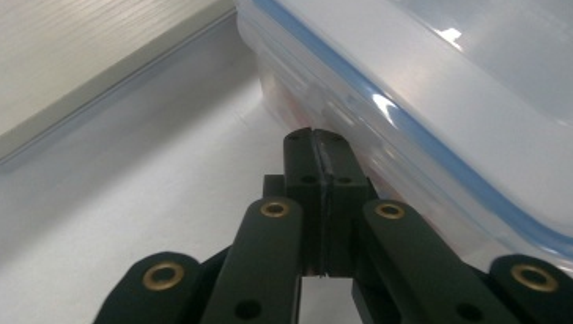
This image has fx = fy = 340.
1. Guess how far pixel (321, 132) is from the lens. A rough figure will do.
Looks like 0.12 meters.
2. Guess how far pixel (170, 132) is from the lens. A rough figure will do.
Looks like 0.15 meters.
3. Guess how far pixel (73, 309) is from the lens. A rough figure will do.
Looks like 0.12 meters.
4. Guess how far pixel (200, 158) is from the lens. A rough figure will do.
Looks like 0.15 meters.
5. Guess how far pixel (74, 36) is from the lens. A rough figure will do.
Looks like 0.16 meters.
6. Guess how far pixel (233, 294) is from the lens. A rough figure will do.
Looks like 0.05 meters.
